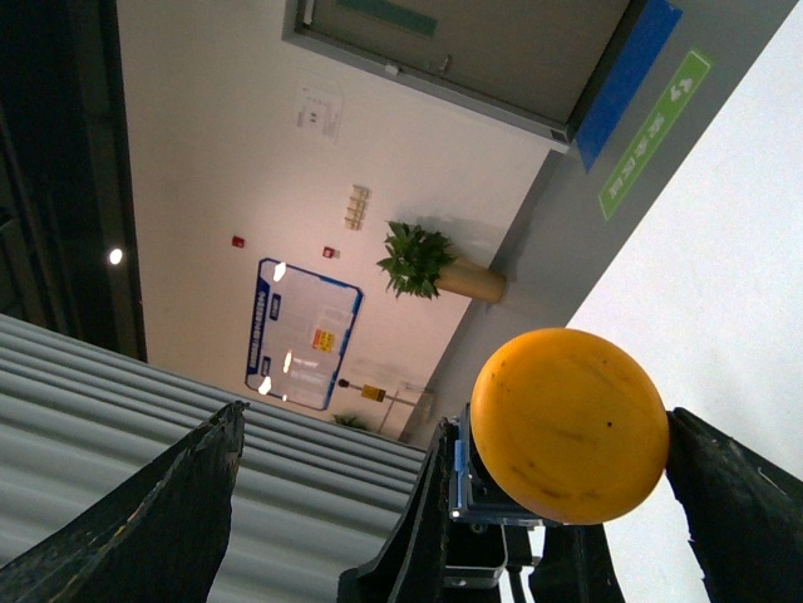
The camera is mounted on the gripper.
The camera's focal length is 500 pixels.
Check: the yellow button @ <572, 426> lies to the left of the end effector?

no

